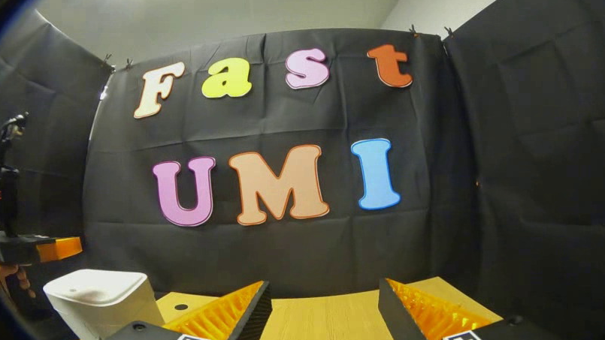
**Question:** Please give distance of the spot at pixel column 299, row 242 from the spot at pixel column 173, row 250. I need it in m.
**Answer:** 0.613 m

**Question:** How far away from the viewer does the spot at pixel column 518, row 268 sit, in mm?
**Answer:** 679 mm

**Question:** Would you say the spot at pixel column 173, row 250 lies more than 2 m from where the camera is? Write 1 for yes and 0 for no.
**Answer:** 0

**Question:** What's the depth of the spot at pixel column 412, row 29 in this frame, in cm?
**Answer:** 118.7 cm

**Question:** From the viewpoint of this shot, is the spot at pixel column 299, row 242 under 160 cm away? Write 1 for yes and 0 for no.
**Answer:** 1

